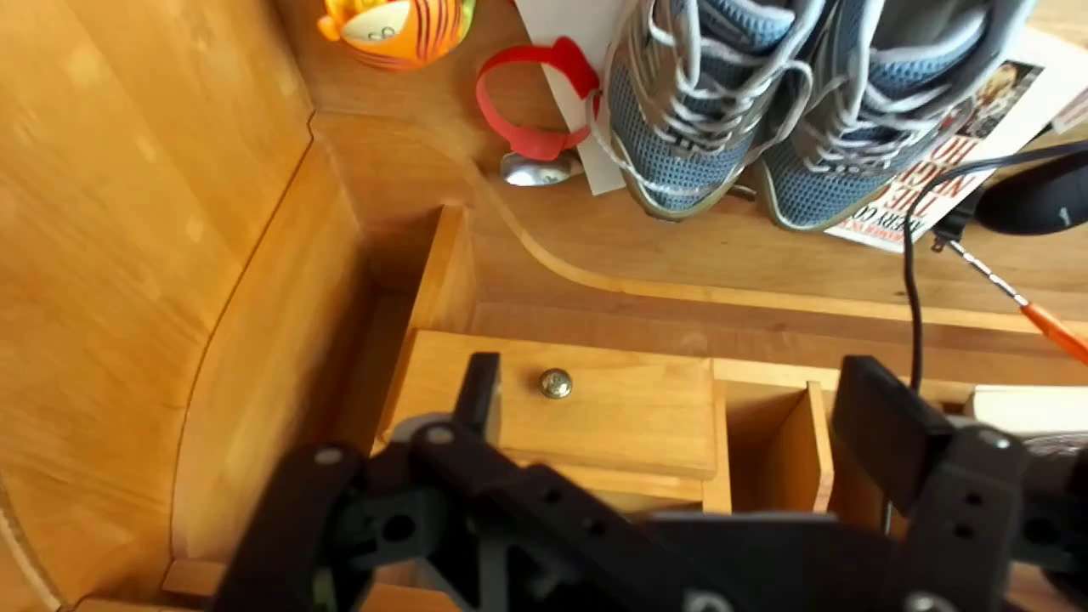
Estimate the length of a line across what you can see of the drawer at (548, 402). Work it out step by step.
Physical span ≈ 20.4 cm
Edges: (399, 387), (712, 419)
Apparent span = √((712 − 399)² + (419 − 387)²) = 315 px
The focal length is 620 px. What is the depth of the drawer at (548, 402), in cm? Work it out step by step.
Depth = focal length × physical span ÷ apparent span = 620 × 20.4 ÷ 315 = 40.2 cm
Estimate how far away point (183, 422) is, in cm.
36.5
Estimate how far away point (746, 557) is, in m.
0.09
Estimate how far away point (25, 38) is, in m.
0.25
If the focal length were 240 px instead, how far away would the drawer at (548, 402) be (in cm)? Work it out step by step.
Depth = focal length × physical span ÷ apparent span = 240 × 20.4 ÷ 315 = 15.5 cm
